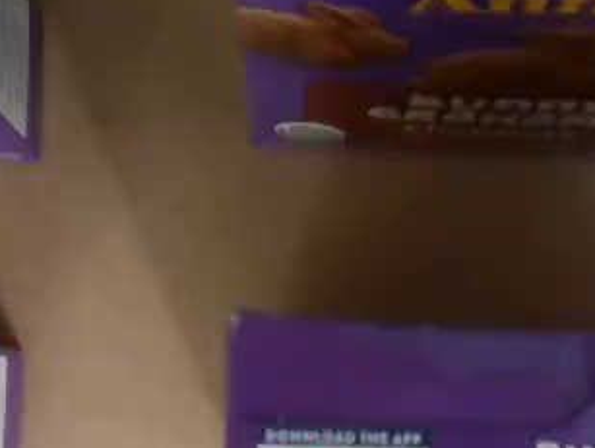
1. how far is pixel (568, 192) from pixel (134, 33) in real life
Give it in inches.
5.8
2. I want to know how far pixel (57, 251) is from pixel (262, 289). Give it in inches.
2.6
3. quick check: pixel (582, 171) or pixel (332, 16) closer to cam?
pixel (332, 16)
